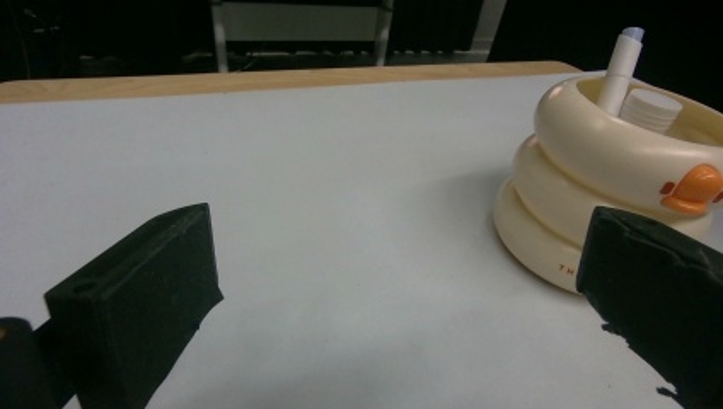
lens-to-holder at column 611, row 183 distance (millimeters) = 169
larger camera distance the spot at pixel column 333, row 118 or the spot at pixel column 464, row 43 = spot at pixel column 464, row 43
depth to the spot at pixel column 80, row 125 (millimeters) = 281
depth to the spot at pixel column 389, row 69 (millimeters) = 519
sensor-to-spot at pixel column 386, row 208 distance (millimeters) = 252
